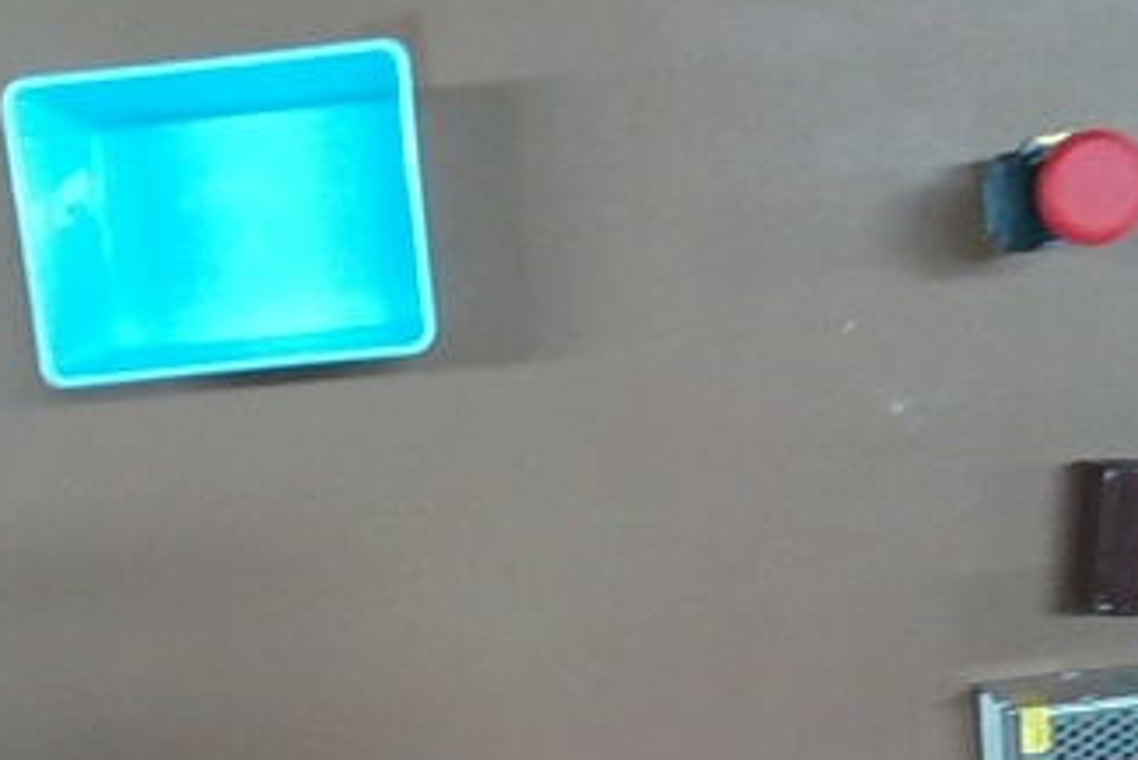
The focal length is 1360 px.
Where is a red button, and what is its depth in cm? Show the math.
Position in the image: (1097, 180)
Endpoints: (1095, 131), (1095, 243)
Size in the image = 243 - 131 = 112 px
Actual size ≈ 3.8 cm
Distance from the camera = focal length · actual size / size in the image = 1360 · 3.8 / 112 = 46.1 cm
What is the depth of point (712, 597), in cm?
57.3
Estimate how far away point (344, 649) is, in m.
0.582
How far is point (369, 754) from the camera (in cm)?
59.1
